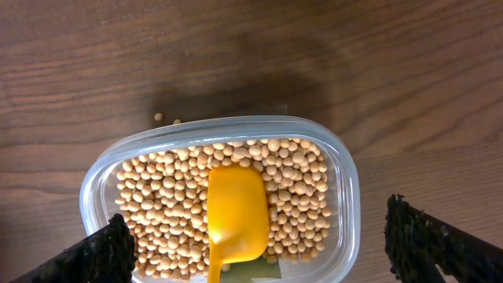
side-to-side offset of the yellow scoop located at (238, 219) from fingertips
In mm, please. Answer in JSON. Use signs: + is right.

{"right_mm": -7}

Say the depth of the yellow scoop located at (238, 219). In mm, please. Answer in JSON.

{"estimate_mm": 156}

